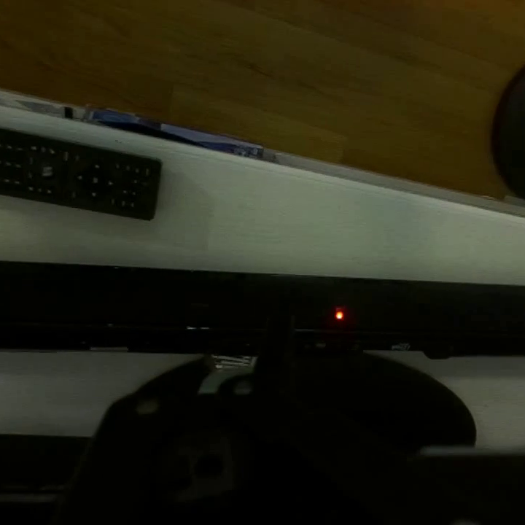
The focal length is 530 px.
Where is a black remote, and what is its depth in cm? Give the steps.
Position in the image: (11, 162)
Edge pixels: (47, 202), (58, 140)
Apparent size = √((58 - 47)² + (202 - 140)²) = 63 px
Real size ≈ 5.4 cm
Depth = focal length · real size / apparent size = 530 · 5.4 / 63 = 45.4 cm
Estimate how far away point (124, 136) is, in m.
0.470
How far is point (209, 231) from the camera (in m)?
0.508
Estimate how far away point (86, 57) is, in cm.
101.4
